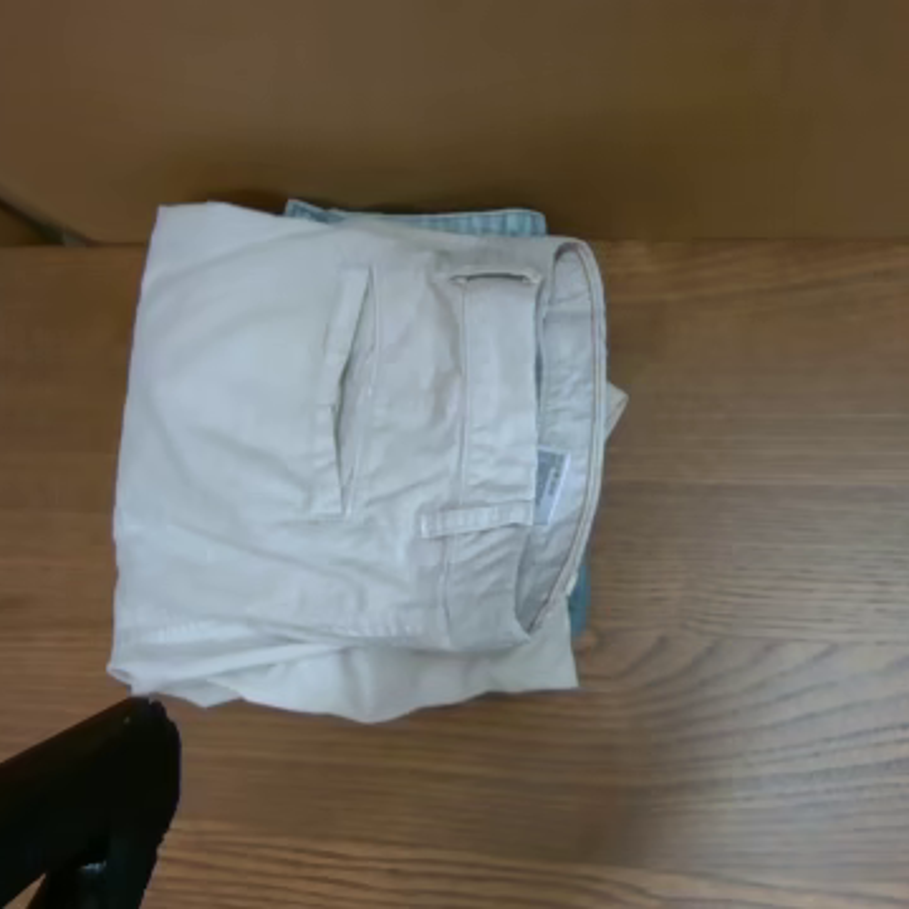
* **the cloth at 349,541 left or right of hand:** left
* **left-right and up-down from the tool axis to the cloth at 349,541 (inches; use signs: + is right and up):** (-4.3, -5.5)
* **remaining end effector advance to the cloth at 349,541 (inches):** 10.6
